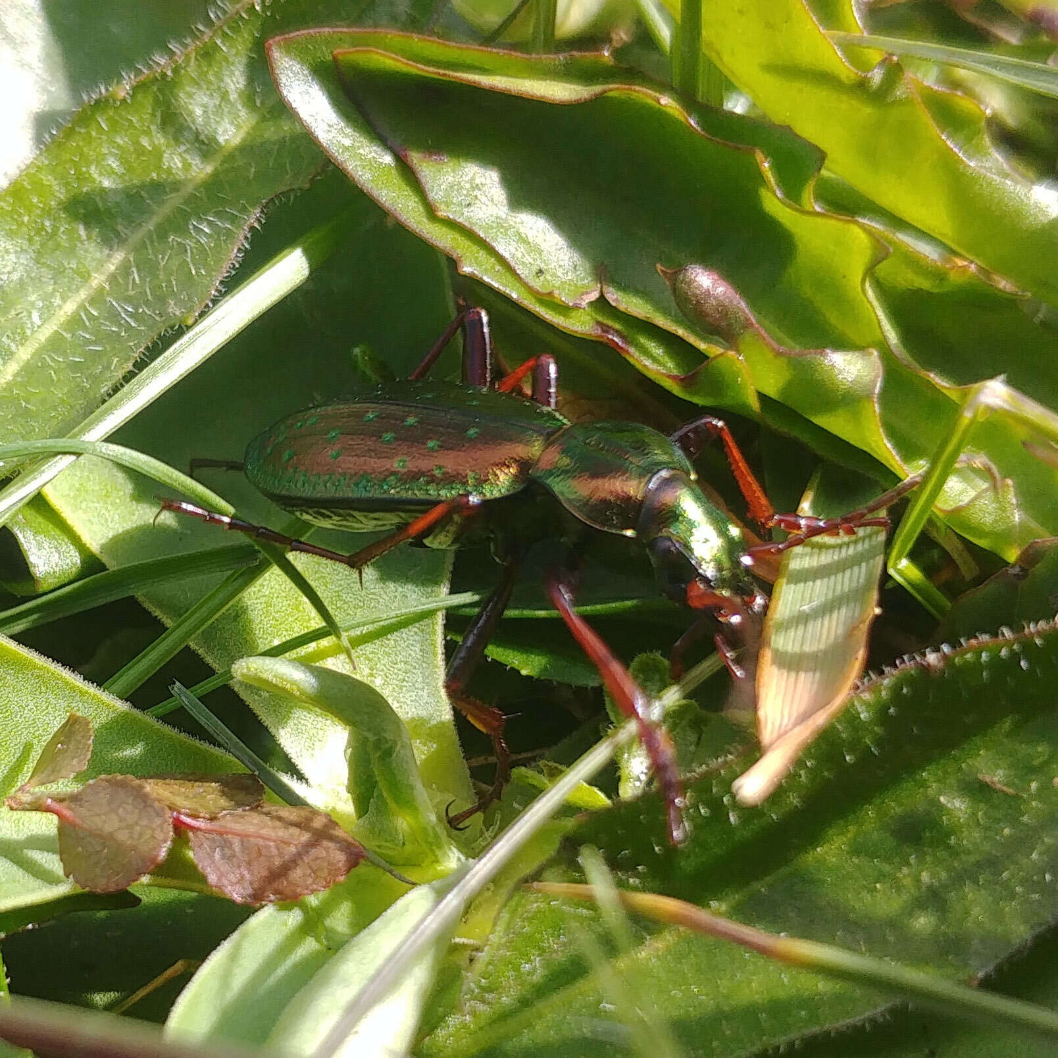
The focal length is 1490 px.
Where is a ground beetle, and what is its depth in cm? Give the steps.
Position in the image: (499, 499)
Edge pixels: (197, 462), (885, 520)
Apparent span = √((885 - 197)² + (520 - 462)²) = 690 px
Real span ≈ 2.4 cm
Depth = focal length · real span / apparent span = 1490 · 2.4 / 690 = 5.2 cm
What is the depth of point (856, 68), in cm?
4.8
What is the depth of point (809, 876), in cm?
4.0
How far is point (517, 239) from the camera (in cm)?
4.9
